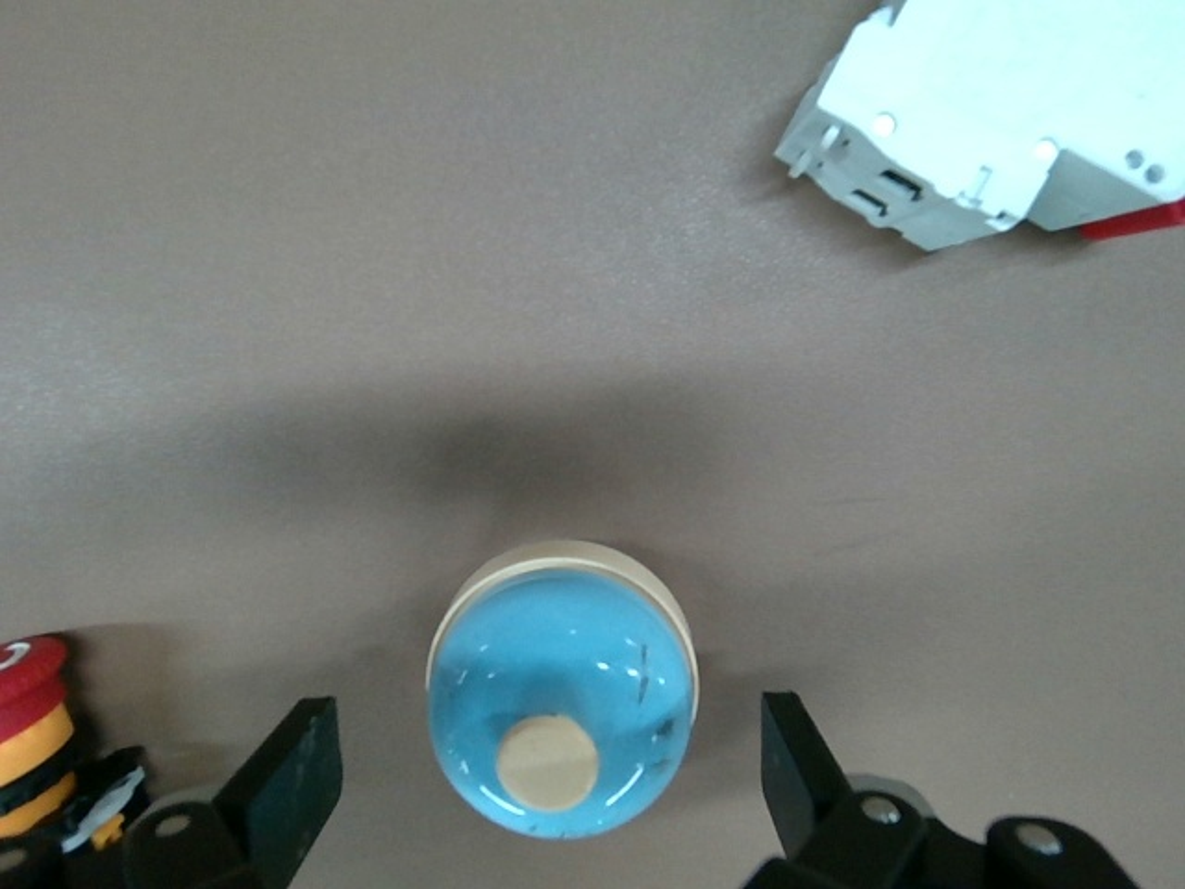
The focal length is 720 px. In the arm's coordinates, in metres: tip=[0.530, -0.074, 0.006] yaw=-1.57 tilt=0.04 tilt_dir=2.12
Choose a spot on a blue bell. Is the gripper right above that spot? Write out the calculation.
Blue bell: at (565, 689)
Spot straight below the gripper: (549, 708)
Offset right in the picture ≈ 0.005 m
Offset up in the picture ≈ 0.015 m
Picture right, in the arm's axes = (cos(yaw), sin(yaw)) = (cos(-1.57), sin(-1.57)) = (0.001, -1.000)
Picture up, in the arm's axes = (-sin(yaw), cos(yaw)) = (1.000, 0.001)
Move = offset right * picture right + offset up * picture up = 0.005 * (0.001, -1.000) + 0.015 * (1.000, 0.001) = (0.015, -0.005) m
Target = tip + move = (0.530, -0.074) + (0.015, -0.005) = (0.545, -0.079) m
Length of the move = sqrt(0.015^2 + (-0.005)^2) = 0.016 m
Lined up (within 0.02 m)? 0.016 < 0.02, so yes
